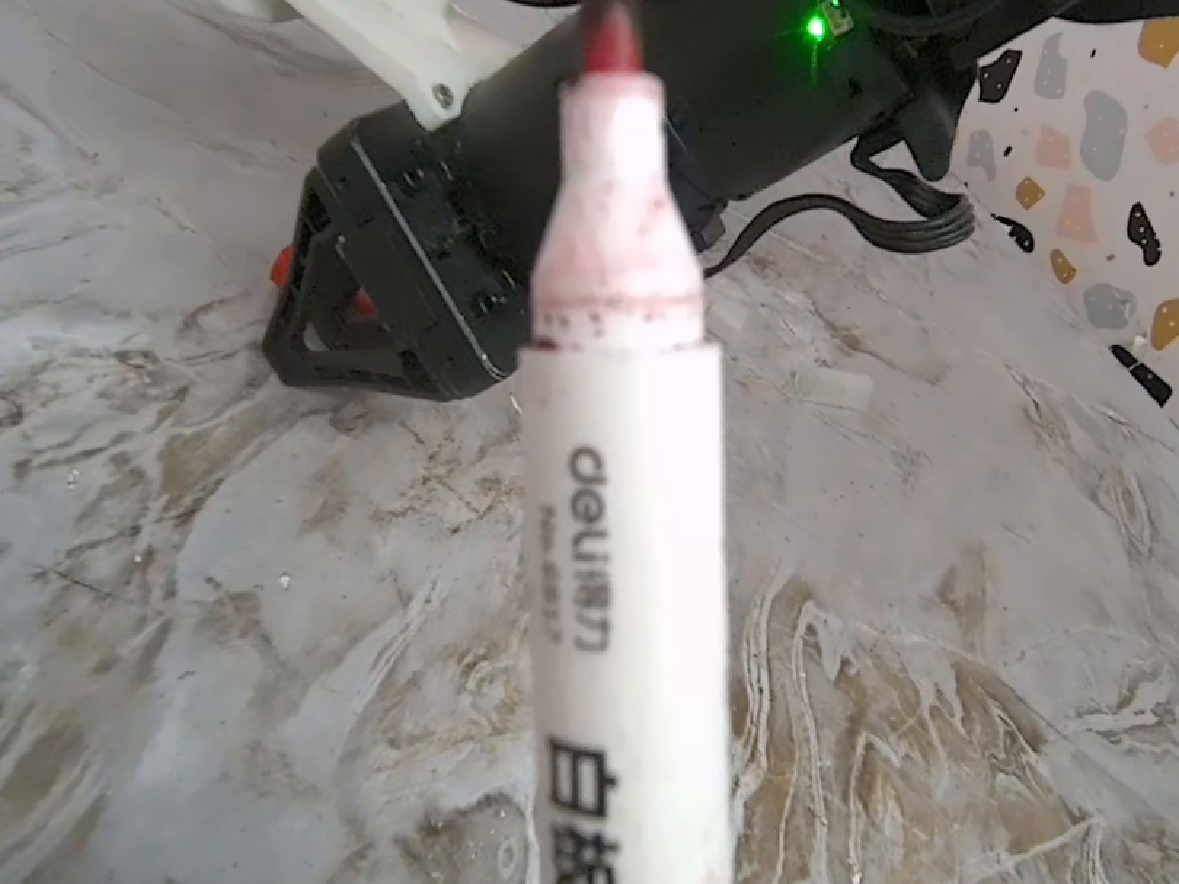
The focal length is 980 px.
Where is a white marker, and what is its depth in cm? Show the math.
Location: (620, 848)
Endpoints: (534, 632), (725, 626)
Span in the image = sqrt((725 - 534)^2 + (632 - 626)^2) = 191 px
Real span ≈ 1.2 cm
Depth = focal length * real span / span in the image = 980 * 1.2 / 191 = 6.2 cm
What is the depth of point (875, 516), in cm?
42.2
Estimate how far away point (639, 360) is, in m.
0.062
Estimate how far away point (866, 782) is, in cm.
32.7
